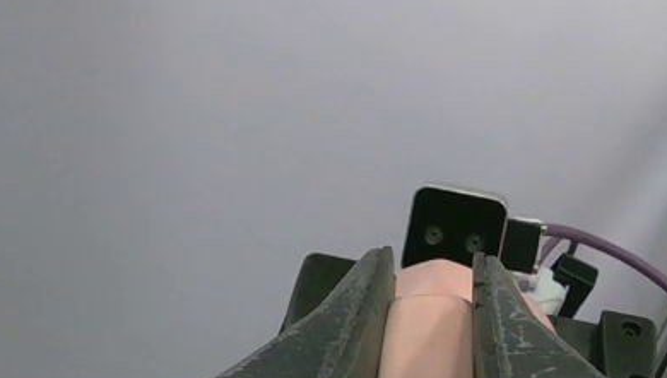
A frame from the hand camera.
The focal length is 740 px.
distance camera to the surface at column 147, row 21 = 81.3 cm.
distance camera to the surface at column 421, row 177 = 82.6 cm.
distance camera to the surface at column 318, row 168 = 82.1 cm.
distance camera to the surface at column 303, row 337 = 9.8 cm.
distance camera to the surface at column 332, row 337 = 9.7 cm.
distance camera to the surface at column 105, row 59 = 81.8 cm.
